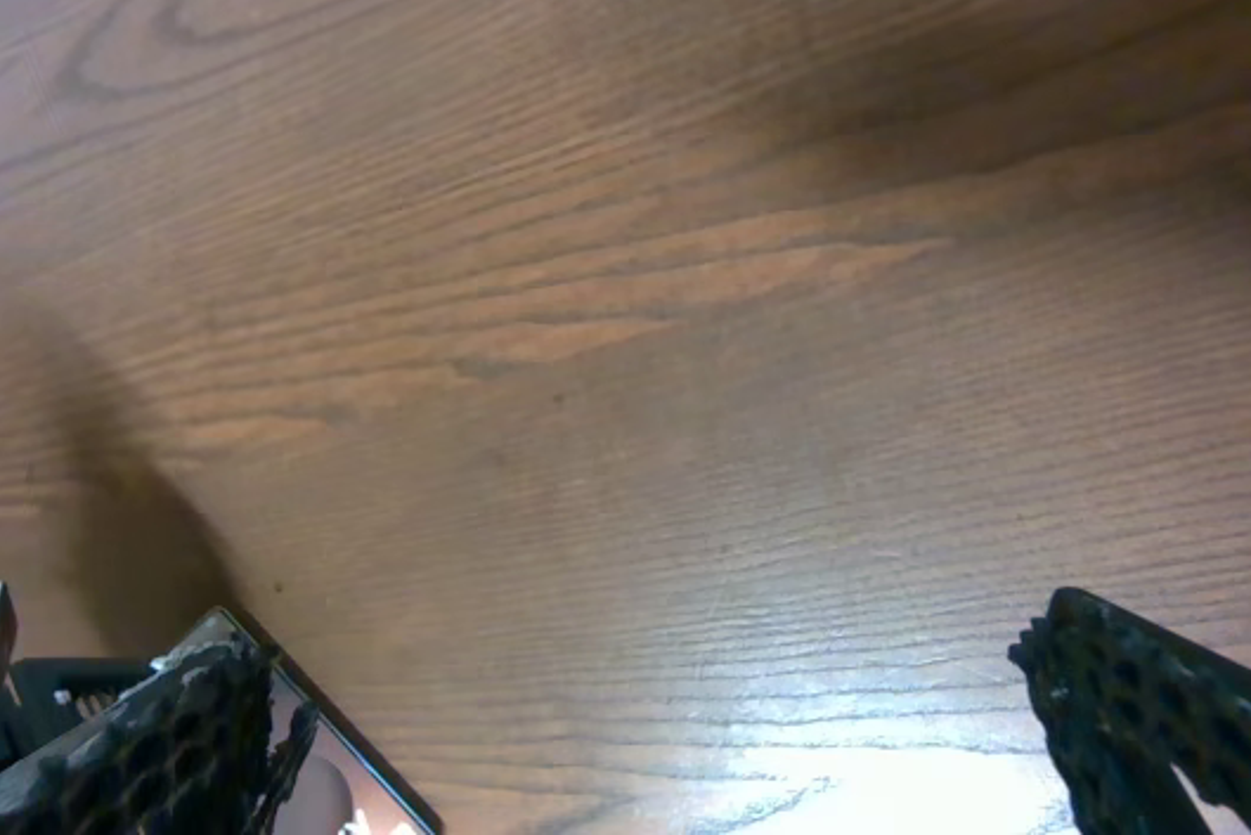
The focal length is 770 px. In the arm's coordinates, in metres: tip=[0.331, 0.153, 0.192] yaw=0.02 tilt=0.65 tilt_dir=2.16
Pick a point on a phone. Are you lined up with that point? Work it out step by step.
Phone: pixel (353, 795)
Going straight down, the gripper lands at: (833, 558)
Gap right in the image ≈ -0.215 m
Gap up in the image ≈ -0.115 m
Image right, in the arm's axes = (cos(yaw), sin(yaw)) = (cos(0.02), sin(0.02)) = (1.000, 0.020)
Image up, in the arm's axes = (-sin(yaw), cos(yaw)) = (-0.020, 1.000)
Move = gap right · image right + gap up · image up = -0.215 · (1.000, 0.020) + (-0.115) · (-0.020, 1.000) = (-0.213, -0.119) m
Target = tip + move = (0.331, 0.153) + (-0.213, -0.119) = (0.118, 0.034) m
Distance to move = √((-0.213)² + (-0.119)²) = 0.244 m
Lined up (within 0.02 m)? 0.244 ≥ 0.02, so no
